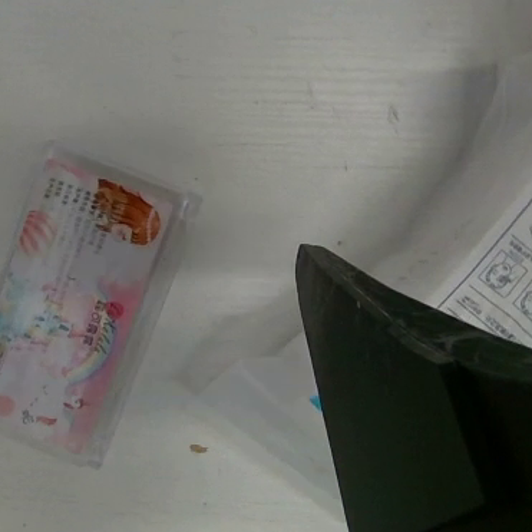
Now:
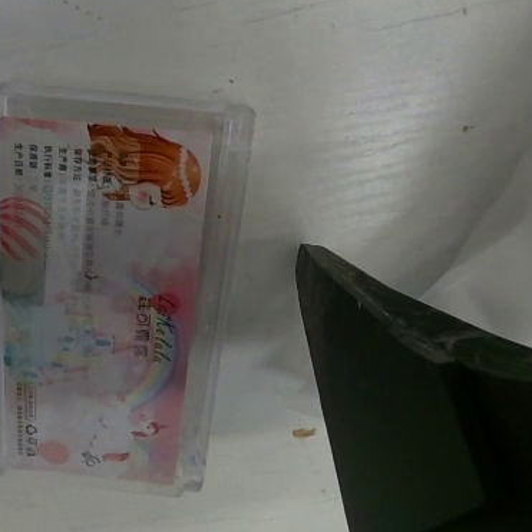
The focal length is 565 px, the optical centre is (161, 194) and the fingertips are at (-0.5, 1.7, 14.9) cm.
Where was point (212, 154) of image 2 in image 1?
[170, 217]
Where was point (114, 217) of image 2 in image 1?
[97, 241]
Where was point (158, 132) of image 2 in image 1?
[140, 195]
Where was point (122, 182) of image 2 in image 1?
[109, 220]
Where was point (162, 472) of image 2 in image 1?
[76, 442]
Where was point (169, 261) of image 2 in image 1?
[124, 280]
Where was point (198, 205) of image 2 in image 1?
[153, 248]
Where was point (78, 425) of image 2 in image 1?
[27, 387]
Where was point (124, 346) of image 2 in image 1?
[77, 333]
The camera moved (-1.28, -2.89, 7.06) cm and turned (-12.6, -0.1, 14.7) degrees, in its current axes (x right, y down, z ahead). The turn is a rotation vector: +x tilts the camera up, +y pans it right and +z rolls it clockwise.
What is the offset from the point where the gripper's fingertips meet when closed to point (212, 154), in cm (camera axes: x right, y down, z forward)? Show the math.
Match in image 1: (170, 217)
Lens distortion: small
With the camera's turn undone = (170, 217) rotated by (12.6, 0.1, -14.7) degrees = (161, 90)
Shift in y = 90 - 154 = -64 px
Pixels from centre = 90 - 194 = -104 px
Depth = (focal length × move down - pixels from centre × move ahead) / shift = (565 × (-2.89) - (-104) × 7.06) / (-64) = (-1632.85 - (-734.24)) / (-64) = -898.61 / (-64) = 14.0 cm
Right of the camera = (x - centre x) × depth / focal length = (212 - 161) × 14.0 / 565 = 1.3 cm
Down from the camera = (y - centre y) × depth / focal length = (154 - 194) × 14.0 / 565 = -1.0 cm
Offset = (right, down, depth) - fingertips = (1.3, -1.0, 14.0) - (-0.5, 1.7, 14.9) = (1.8, -2.7, -0.9) cm
Between the fingers? no
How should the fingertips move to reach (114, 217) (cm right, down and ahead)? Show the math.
Match in image 1: (97, 241)
Lens distortion: small
With the camera's turn undone = (97, 241) rotated by (12.6, 0.1, -14.7) degrees = (96, 132)
Shift in y = 132 - 217 = -85 px
Pixels from centre = 132 - 194 = -62 px
Depth = (focal length × move down - pixels from centre × move ahead) / shift = (565 × (-2.89) - (-62) × 7.06) / (-85) = (-1632.85 - (-437.72)) / (-85) = -1195.13 / (-85) = 14.1 cm
Right of the camera = (x - centre x) × depth / focal length = (114 - 161) × 14.1 / 565 = -1.2 cm
Down from the camera = (y - centre y) × depth / focal length = (217 - 194) × 14.1 / 565 = 0.6 cm
Offset = (right, down, depth) - fingertips = (-1.2, 0.6, 14.1) - (-0.5, 1.7, 14.9) = (-0.7, -1.1, -0.8) cm
Between the fingers? maybe
